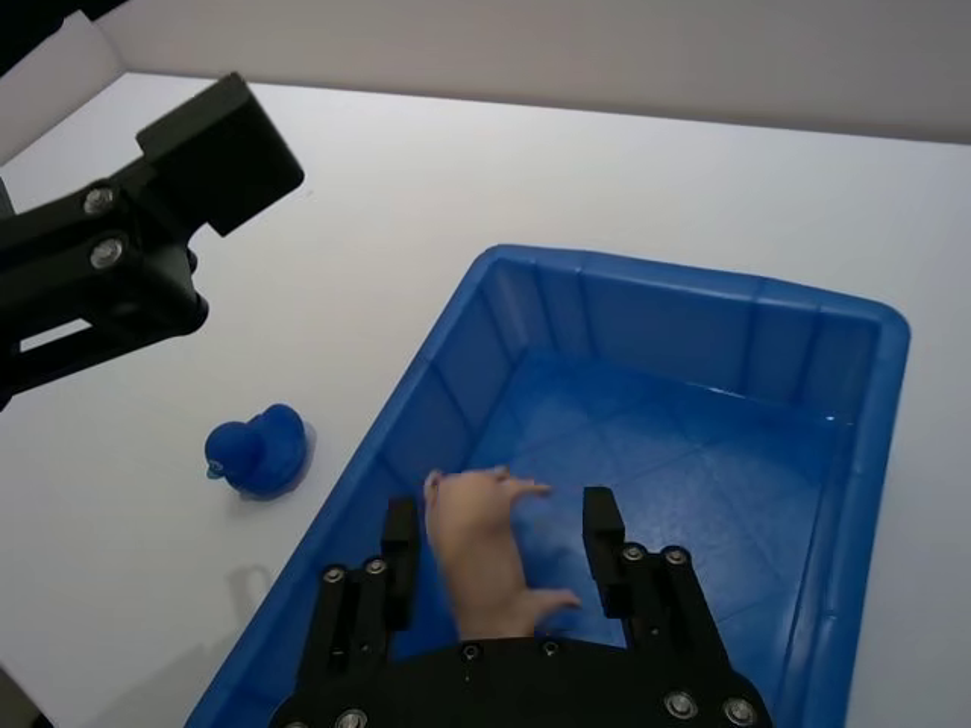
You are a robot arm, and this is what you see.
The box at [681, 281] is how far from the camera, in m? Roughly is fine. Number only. 0.25
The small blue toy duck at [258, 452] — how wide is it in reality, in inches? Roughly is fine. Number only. 2
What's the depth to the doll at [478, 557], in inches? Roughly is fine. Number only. 9
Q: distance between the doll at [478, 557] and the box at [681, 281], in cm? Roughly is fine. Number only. 14
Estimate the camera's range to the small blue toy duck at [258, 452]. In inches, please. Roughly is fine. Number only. 12
